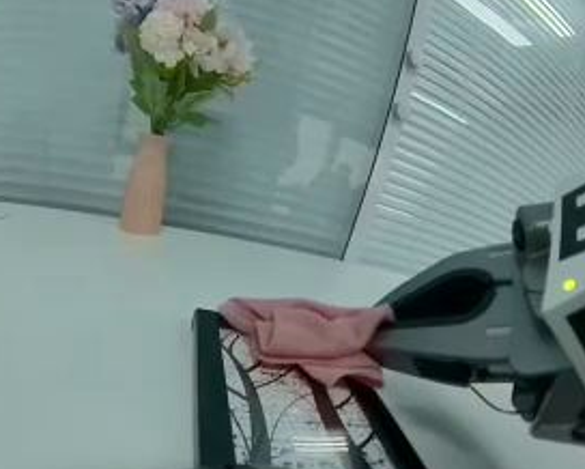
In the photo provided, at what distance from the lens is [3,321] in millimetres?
142

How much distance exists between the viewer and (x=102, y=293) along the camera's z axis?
21.6 cm

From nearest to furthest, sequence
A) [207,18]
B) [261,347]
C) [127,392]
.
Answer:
[127,392] → [261,347] → [207,18]

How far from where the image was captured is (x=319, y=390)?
0.586 ft

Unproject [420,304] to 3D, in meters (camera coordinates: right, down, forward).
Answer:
(0.087, 0.044, 0.215)

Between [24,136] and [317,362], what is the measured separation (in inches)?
20.58

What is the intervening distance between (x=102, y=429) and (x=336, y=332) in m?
0.14

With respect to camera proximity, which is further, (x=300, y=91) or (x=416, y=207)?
(x=416, y=207)

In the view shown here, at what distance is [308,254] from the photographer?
1.823 ft

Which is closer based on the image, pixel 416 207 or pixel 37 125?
pixel 37 125

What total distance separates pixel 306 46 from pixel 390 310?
1.483 ft

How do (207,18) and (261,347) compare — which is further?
(207,18)

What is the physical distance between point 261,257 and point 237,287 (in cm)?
13.9

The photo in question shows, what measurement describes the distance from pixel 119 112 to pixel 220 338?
406mm

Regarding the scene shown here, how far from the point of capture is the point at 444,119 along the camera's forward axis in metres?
0.61

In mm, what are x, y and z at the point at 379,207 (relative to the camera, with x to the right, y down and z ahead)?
(159, -50, 609)

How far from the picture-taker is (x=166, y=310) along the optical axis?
0.733 ft

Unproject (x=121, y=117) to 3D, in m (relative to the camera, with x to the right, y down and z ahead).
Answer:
(-0.245, -0.186, 0.439)

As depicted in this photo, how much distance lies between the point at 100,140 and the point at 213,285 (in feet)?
1.05

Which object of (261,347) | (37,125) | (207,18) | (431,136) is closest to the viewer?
(261,347)

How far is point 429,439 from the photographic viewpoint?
0.17 metres

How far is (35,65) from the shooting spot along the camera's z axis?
14.74 inches

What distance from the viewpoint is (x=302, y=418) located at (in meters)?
0.15
